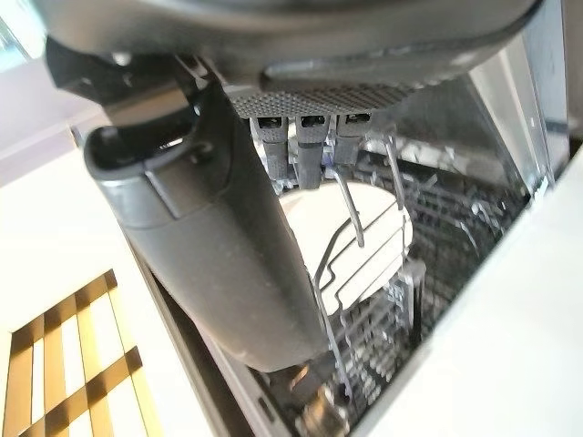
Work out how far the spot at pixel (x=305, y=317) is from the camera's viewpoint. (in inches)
3.8 in from the camera.
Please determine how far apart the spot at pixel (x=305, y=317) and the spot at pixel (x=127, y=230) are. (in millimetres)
62 mm
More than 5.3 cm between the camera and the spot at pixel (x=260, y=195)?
Yes
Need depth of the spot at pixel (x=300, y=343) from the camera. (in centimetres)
Roughly 10.2 cm from the viewpoint.
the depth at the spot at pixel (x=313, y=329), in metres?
That's 0.104 m.
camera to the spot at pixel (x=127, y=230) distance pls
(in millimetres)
Roughly 62 mm from the viewpoint.
